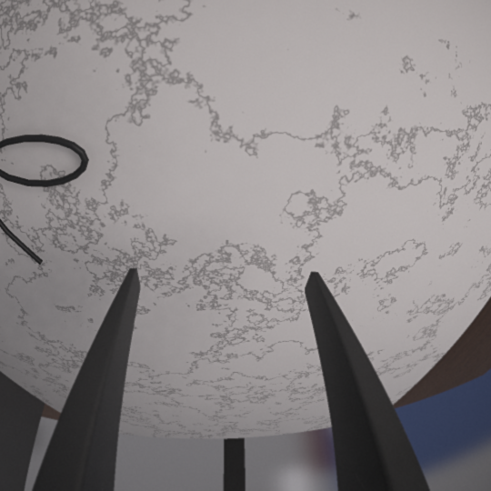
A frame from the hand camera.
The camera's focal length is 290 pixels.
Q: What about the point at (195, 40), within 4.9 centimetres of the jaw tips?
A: No.
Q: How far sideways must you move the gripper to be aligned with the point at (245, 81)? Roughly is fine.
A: The left/right gap between the gripper fingers and the point at (245, 81) measures 1 centimetre right.
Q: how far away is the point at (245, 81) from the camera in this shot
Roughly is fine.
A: The estimated depth of the point at (245, 81) from the camera is 12 centimetres.
